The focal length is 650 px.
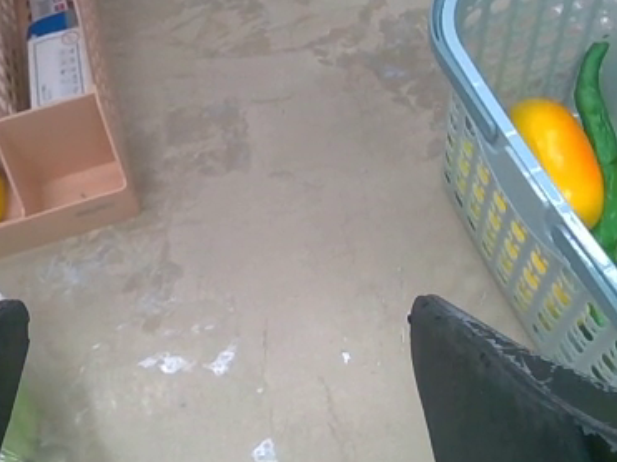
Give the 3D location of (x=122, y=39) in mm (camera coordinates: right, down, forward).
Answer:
(-186, -192, 625)

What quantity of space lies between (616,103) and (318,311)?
0.936 feet

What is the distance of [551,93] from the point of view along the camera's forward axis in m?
0.514

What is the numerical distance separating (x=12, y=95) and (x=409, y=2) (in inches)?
15.00

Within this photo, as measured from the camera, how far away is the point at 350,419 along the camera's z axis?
0.442 meters

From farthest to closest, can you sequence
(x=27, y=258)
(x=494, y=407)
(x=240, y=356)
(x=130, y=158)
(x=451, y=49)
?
(x=130, y=158), (x=27, y=258), (x=240, y=356), (x=451, y=49), (x=494, y=407)

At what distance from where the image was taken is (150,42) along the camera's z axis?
2.036ft

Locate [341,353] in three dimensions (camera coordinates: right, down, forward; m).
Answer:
(0.022, 0.085, 0.463)

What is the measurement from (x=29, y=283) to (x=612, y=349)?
1.341ft

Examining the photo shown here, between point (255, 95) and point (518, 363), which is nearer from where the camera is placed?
point (518, 363)

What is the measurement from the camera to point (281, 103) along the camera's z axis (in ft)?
1.885

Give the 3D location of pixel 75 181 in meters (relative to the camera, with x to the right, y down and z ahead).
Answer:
(-0.200, -0.042, 0.540)

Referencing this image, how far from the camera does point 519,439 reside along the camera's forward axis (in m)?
0.095

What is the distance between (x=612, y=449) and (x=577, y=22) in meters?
0.454

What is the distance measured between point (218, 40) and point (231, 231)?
0.701 feet

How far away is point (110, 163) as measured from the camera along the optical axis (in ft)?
1.790

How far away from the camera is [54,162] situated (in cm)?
52.2

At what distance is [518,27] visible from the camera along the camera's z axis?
445mm

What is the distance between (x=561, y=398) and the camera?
0.090 metres

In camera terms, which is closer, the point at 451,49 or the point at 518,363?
the point at 518,363

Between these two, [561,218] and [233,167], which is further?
[233,167]

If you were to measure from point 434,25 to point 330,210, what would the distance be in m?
0.183

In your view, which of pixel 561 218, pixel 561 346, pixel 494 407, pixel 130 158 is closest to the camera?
pixel 494 407
